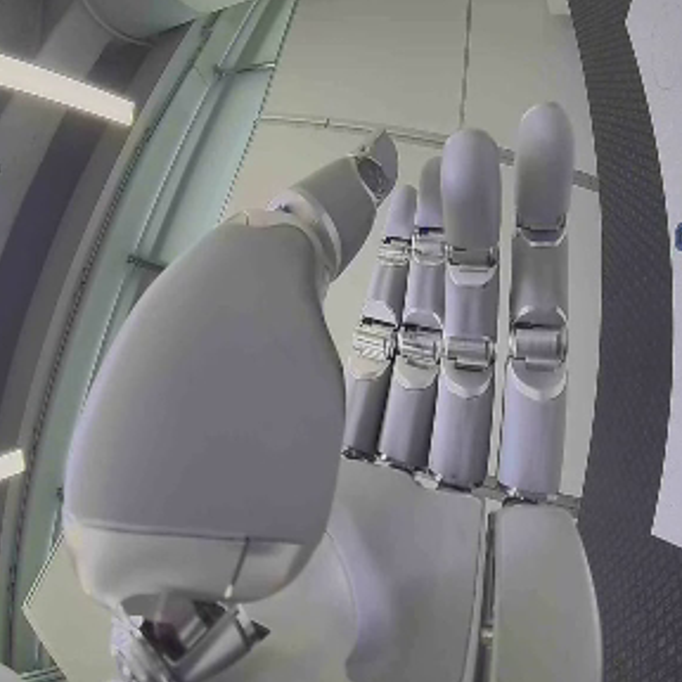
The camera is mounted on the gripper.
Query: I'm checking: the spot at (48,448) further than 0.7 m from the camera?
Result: Yep
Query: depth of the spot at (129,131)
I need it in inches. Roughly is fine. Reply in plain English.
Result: From where the picture was taken, the spot at (129,131) is about 53 in away.
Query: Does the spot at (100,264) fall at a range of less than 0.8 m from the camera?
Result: Nope
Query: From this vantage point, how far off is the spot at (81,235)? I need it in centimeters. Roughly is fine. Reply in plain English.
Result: Relative to the camera, the spot at (81,235) sits at a depth of 128 cm.
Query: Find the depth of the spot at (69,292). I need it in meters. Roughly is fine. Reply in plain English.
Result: Looking through the camera, the spot at (69,292) is about 1.30 m away.
